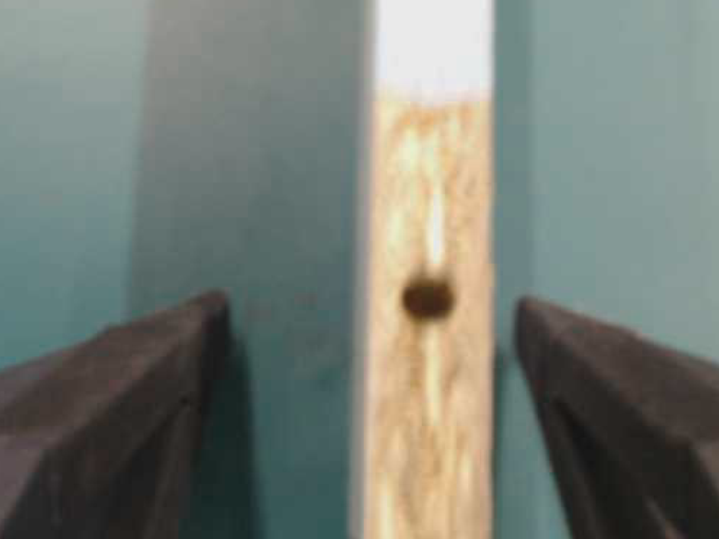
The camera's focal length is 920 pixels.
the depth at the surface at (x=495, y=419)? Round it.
20cm
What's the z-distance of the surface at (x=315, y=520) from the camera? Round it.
19cm
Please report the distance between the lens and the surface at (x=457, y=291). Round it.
14cm
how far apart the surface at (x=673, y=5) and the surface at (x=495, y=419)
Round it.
11cm
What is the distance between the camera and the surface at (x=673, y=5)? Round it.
22cm
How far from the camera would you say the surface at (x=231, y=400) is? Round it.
19cm
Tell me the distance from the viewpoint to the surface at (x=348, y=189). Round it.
20cm
